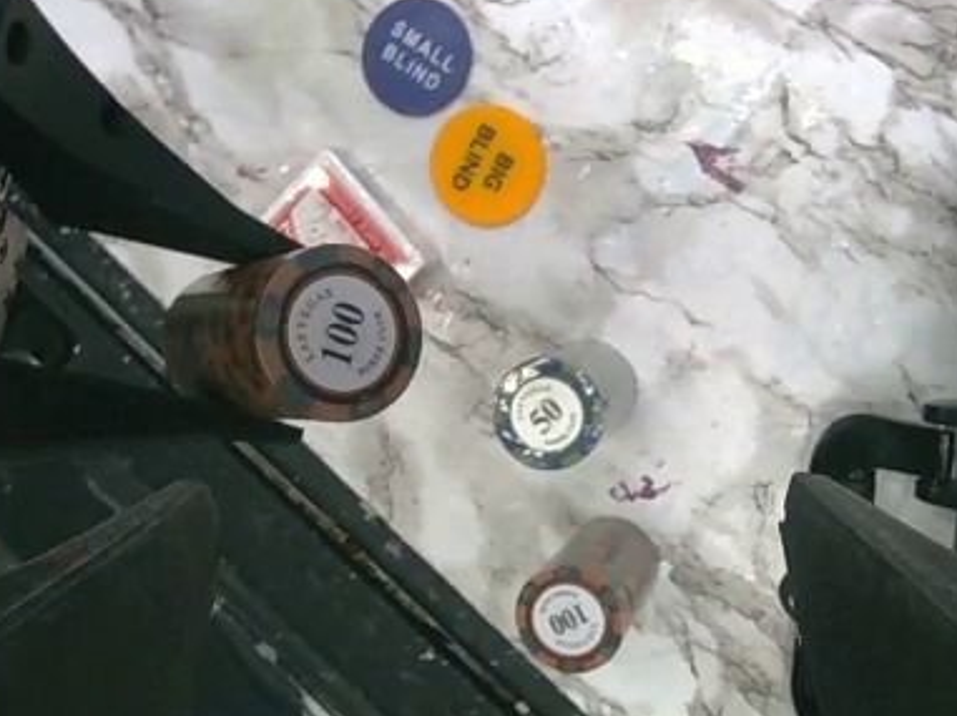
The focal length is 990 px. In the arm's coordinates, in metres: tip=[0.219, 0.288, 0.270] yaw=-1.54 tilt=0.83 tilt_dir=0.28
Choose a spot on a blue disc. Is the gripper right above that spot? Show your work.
Blue disc: pixel (415, 48)
Going straight down, the gripper lands at: (693, 372)
Error right in the picture ≈ -0.111 m
Error up in the picture ≈ 0.134 m
Picture right, in the arm's axes = (cos(yaw), sin(yaw)) = (cos(-1.54), sin(-1.54)) = (0.031, -1.000)
Picture up, in the arm's axes = (-sin(yaw), cos(yaw)) = (1.000, 0.031)
Move = error right · picture right + error up · picture up = -0.111 · (0.031, -1.000) + 0.134 · (1.000, 0.031) = (0.131, 0.115) m
New position = tip + move = (0.219, 0.288) + (0.131, 0.115) = (0.350, 0.403) m
Length of the move = √(0.131² + 0.115²) = 0.174 m
Lined up (within 0.02 m)? 0.174 ≥ 0.02, so no
